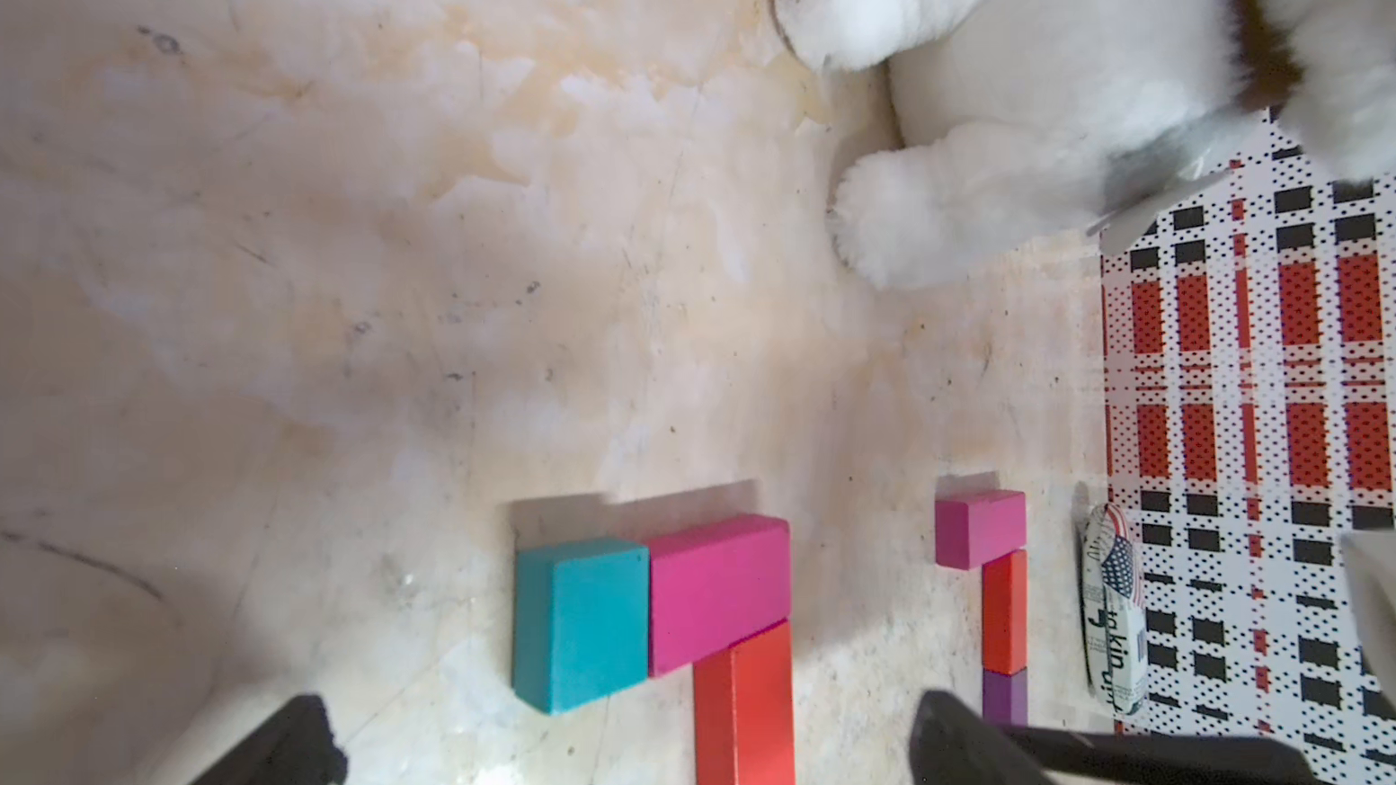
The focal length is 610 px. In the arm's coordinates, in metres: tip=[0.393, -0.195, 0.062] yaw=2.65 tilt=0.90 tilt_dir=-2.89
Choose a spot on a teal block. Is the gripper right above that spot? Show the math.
Teal block: at (581, 626)
Spot straight below the gripper: (468, 652)
Error right in the picture ≈ 0.019 m
Error up in the picture ≈ 0.005 m
Picture right, in the arm's axes = (cos(yaw), sin(yaw)) = (cos(2.65), sin(2.65)) = (-0.882, 0.472)
Picture up, in the arm's axes = (-sin(yaw), cos(yaw)) = (-0.472, -0.882)
Move = error right · picture right + error up · picture up = 0.019 · (-0.882, 0.472) + 0.005 · (-0.472, -0.882) = (-0.019, 0.005) m
Goal = tip + move = (0.393, -0.195) + (-0.019, 0.005) = (0.374, -0.190) m
Length of the move = √((-0.019)² + 0.005²) = 0.01965 m
Lined up (within 0.02 m)? 0.01965 < 0.02, so yes
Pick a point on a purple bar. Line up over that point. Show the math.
Purple bar: at (1006, 686)
Spot straight below the gripper: (468, 652)
Error right in the picture ≈ 0.312 m
Error up in the picture ≈ -0.081 m
Picture right, in the arm's axes = (cos(yaw), sin(yaw)) = (cos(2.65), sin(2.65)) = (-0.882, 0.472)
Picture up, in the arm's axes = (-sin(yaw), cos(yaw)) = (-0.472, -0.882)
Move = error right · picture right + error up · picture up = 0.312 · (-0.882, 0.472) + (-0.081) · (-0.472, -0.882) = (-0.237, 0.219) m
Goal = tip + move = (0.393, -0.195) + (-0.237, 0.219) = (0.156, 0.024) m
Length of the move = √((-0.237)² + 0.219²) = 0.323 m
Lined up to begin with (within 0.02 m)? 0.323 ≥ 0.02, so no
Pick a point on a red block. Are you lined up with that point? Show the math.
Red block: at (742, 682)
Spot straight below the gripper: (468, 652)
Error right in the picture ≈ 0.078 m
Error up in the picture ≈ -0.022 m
Picture right, in the arm's axes = (cos(yaw), sin(yaw)) = (cos(2.65), sin(2.65)) = (-0.882, 0.472)
Picture up, in the arm's axes = (-sin(yaw), cos(yaw)) = (-0.472, -0.882)
Move = error right · picture right + error up · picture up = 0.078 · (-0.882, 0.472) + (-0.022) · (-0.472, -0.882) = (-0.058, 0.056) m
Goal = tip + move = (0.393, -0.195) + (-0.058, 0.056) = (0.335, -0.139) m
Length of the move = √((-0.058)² + 0.056²) = 0.081 m
Lined up (within 0.02 m)? 0.081 ≥ 0.02, so no
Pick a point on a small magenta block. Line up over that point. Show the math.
Small magenta block: at (982, 521)
Spot straight below the gripper: (468, 652)
Error right in the picture ≈ 0.267 m
Error up in the picture ≈ 0.004 m
Picture right, in the arm's axes = (cos(yaw), sin(yaw)) = (cos(2.65), sin(2.65)) = (-0.882, 0.472)
Picture up, in the arm's axes = (-sin(yaw), cos(yaw)) = (-0.472, -0.882)
Move = error right · picture right + error up · picture up = 0.267 · (-0.882, 0.472) + 0.004 · (-0.472, -0.882) = (-0.237, 0.122) m
Goal = tip + move = (0.393, -0.195) + (-0.237, 0.122) = (0.156, -0.073) m
Length of the move = √((-0.237)² + 0.122²) = 0.267 m
Lined up to begin with (within 0.02 m)? 0.267 ≥ 0.02, so no
